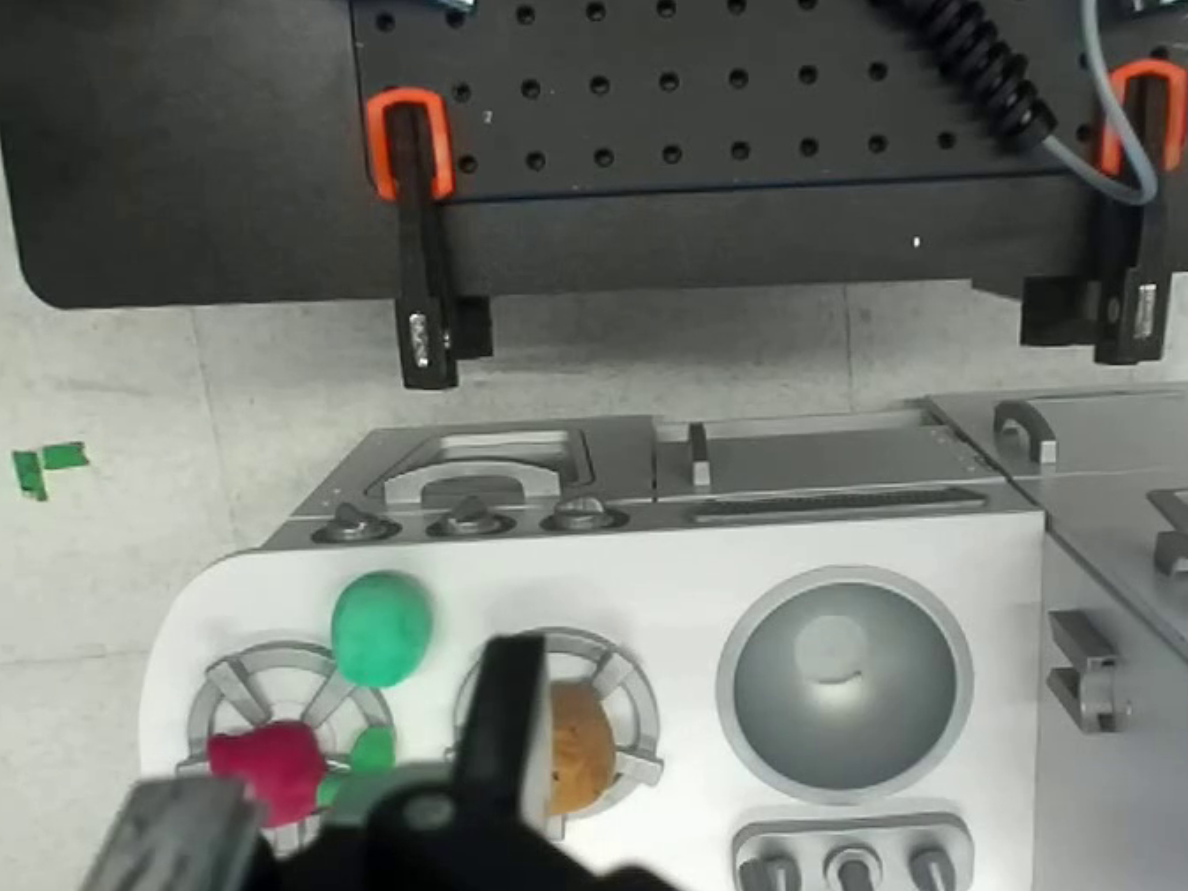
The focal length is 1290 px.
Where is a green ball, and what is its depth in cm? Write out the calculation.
Pixel: (383, 613)
Endpoints: (382, 572), (382, 687)
Size in the image = 687 - 572 = 115 px
Physical size ≈ 6.8 cm
Distance from the camera = focal length · physical size / size in the image = 1290 · 6.8 / 115 = 76.3 cm
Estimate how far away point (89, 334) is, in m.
1.235
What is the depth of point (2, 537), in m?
1.295
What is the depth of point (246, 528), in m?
1.289
